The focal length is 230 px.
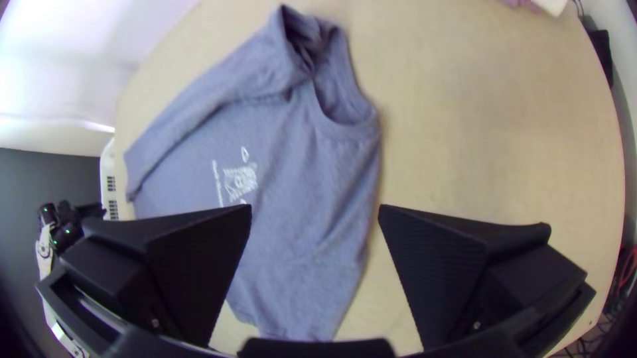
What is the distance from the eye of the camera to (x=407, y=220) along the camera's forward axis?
0.263 ft

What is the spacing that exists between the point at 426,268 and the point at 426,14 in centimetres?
23.4

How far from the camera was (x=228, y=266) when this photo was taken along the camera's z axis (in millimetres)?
77

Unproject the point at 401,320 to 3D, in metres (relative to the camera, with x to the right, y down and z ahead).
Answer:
(0.087, 0.178, 0.180)

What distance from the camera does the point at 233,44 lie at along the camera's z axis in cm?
30.4

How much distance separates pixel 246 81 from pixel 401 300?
1.020 ft

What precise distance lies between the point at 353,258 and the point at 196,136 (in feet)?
0.95

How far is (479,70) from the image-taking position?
0.17m

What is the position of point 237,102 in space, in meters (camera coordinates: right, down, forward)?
(-0.108, -0.066, 0.285)

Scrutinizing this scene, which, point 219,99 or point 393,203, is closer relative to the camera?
point 393,203

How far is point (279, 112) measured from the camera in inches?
10.04

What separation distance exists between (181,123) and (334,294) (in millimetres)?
355

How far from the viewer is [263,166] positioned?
0.859 ft

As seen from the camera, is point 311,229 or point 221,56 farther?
point 221,56

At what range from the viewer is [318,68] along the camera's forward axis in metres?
0.24

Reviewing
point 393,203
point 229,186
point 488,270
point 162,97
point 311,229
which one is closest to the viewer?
point 488,270

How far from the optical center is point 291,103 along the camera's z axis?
0.25 metres

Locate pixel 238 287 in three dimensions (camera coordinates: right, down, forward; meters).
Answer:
(-0.116, 0.196, 0.273)

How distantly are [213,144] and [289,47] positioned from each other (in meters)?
0.18

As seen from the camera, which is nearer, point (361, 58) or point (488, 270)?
point (488, 270)

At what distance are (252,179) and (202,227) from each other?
0.685ft

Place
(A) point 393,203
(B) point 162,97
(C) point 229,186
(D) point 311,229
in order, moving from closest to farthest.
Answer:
(A) point 393,203 < (D) point 311,229 < (C) point 229,186 < (B) point 162,97

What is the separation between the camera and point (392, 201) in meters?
0.20
